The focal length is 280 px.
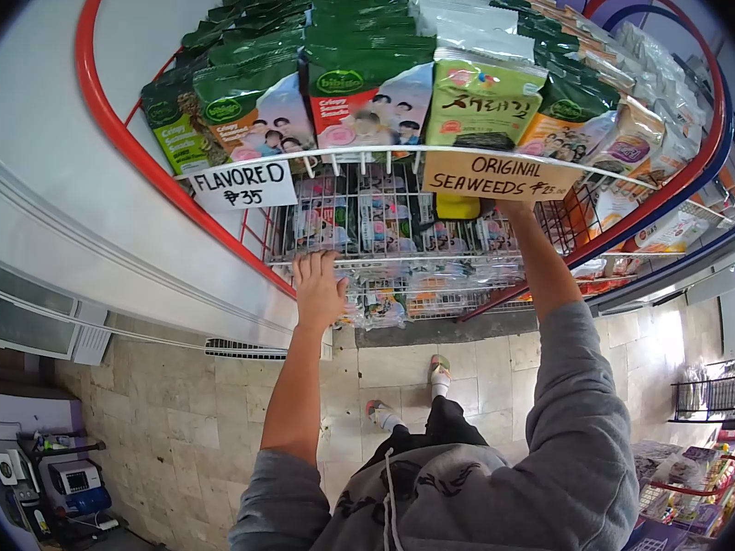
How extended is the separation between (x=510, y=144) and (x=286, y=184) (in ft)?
0.689

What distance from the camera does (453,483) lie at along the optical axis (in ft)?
0.853

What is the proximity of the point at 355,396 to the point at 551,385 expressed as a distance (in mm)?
1196

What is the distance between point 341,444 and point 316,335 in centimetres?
109.5

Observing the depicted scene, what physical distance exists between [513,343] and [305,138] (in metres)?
1.482

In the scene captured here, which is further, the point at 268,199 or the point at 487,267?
the point at 487,267

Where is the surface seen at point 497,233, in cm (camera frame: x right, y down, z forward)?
(30.5, -10.0, 61.3)

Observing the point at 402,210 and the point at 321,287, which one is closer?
the point at 321,287

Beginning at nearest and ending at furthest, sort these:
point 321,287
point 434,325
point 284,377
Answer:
point 284,377, point 321,287, point 434,325

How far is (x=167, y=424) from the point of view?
126.8 cm

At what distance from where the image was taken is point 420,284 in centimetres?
83.6

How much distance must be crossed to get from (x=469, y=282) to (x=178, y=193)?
0.698 meters

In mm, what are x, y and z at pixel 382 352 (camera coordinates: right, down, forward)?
(75, 383, 1371)

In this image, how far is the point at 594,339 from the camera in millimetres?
268

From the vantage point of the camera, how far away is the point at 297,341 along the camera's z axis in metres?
0.445

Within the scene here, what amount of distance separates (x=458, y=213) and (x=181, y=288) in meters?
0.515

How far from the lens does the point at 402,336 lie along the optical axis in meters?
1.400

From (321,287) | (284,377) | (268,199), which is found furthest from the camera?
(321,287)

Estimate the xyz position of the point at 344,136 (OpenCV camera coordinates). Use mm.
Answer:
(-19, -115, 213)

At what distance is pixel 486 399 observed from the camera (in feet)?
4.198

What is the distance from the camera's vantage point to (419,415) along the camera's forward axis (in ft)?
4.100

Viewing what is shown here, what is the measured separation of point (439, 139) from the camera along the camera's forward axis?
21.8 centimetres

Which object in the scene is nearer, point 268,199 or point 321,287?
point 268,199
